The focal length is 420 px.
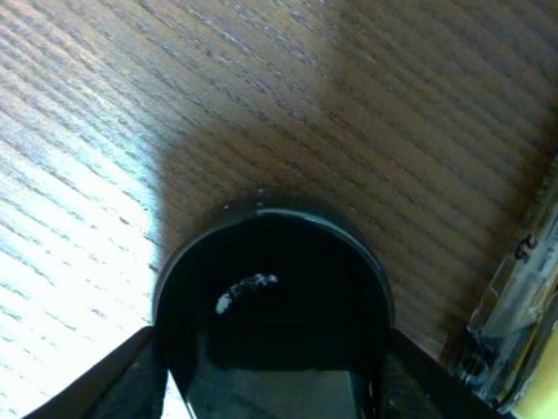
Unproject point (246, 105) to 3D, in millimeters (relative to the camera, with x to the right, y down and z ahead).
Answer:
(-7, -21, 86)

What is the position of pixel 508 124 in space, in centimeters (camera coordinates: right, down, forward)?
(4.7, -1.7, 8.6)

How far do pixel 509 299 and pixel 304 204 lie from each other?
46 mm

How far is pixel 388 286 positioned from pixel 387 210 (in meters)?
0.016

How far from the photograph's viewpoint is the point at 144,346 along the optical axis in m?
0.083

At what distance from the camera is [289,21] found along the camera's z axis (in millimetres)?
81

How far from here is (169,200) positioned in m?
0.091

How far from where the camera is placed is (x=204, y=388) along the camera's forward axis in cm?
8.9

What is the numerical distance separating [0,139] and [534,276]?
0.374 feet

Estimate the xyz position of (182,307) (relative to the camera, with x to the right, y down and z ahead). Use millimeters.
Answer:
(-20, 20, 86)

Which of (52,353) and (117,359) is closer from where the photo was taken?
(117,359)

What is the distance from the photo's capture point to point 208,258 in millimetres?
84

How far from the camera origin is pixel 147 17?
3.19 inches

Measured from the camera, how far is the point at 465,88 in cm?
8.5

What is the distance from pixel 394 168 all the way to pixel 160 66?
53 millimetres

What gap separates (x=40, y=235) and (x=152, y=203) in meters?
0.027

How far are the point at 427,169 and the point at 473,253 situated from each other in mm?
22

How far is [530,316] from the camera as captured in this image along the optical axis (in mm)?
86

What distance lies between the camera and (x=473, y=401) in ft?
0.208
